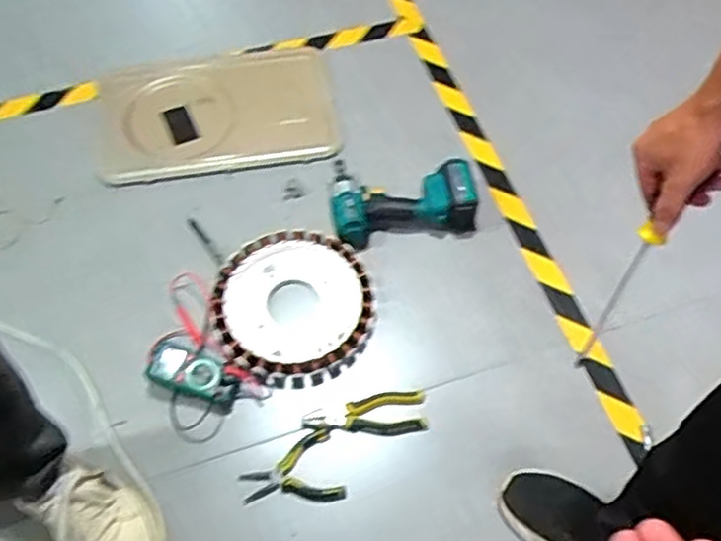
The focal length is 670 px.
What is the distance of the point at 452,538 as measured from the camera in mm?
978

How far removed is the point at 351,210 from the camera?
117.3 centimetres

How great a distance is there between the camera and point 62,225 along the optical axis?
1.191 meters

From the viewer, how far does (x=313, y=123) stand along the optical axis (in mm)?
1373

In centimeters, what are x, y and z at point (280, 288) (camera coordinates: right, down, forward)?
(-13.6, 3.1, 113.5)

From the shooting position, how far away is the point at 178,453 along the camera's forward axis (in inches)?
39.62

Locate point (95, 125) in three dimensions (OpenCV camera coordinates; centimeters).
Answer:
(-49.8, -27.2, 126.1)

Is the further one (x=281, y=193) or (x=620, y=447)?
(x=281, y=193)

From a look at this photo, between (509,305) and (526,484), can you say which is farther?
(509,305)

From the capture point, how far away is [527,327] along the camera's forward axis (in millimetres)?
1135

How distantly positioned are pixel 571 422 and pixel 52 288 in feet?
2.890

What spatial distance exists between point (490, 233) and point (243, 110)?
0.543m

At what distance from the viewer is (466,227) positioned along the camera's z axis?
1223mm

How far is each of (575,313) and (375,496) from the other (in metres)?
0.460

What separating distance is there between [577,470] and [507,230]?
43.0 cm

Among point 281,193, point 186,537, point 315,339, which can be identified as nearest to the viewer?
point 186,537

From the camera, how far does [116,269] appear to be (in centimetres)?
118.8

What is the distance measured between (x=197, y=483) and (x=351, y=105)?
2.647 ft

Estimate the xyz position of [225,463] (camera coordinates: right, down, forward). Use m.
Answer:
(-0.203, 0.290, 1.008)

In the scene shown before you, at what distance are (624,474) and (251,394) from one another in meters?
0.577

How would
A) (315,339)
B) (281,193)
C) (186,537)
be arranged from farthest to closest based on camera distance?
(281,193) > (315,339) > (186,537)

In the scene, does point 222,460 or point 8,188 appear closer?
point 222,460

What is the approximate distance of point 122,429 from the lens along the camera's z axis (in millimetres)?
1022
